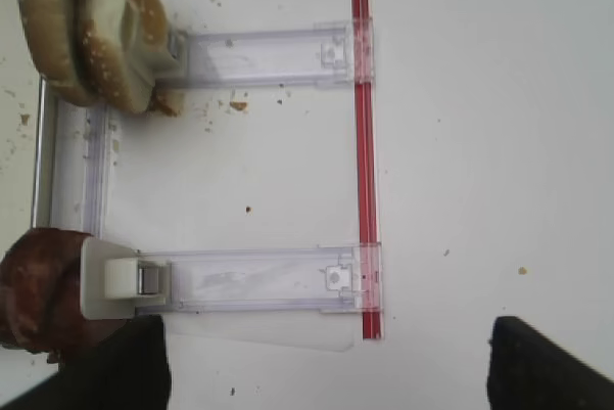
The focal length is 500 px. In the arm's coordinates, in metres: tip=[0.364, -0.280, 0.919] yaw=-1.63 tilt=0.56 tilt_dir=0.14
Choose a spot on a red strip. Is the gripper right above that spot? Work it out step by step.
Red strip: pixel (369, 190)
Spot straight below the gripper: (361, 325)
Error right in the picture ≈ 0.005 m
Error up in the picture ≈ 0.078 m
Picture right, in the arm's axes = (cos(yaw), sin(yaw)) = (cos(-1.63), sin(-1.63)) = (-0.059, -0.998)
Picture up, in the arm's axes = (-sin(yaw), cos(yaw)) = (0.998, -0.059)
Move = error right × picture right + error up × picture up = 0.005 × (-0.059, -0.998) + 0.078 × (0.998, -0.059) = (0.078, -0.010) m
Target = tip + move = (0.364, -0.280) + (0.078, -0.010) = (0.442, -0.290) m
Length of the move = √(0.078² + (-0.010)²) = 0.079 m
Lined up (within 0.02 m)? 0.079 ≥ 0.02, so no
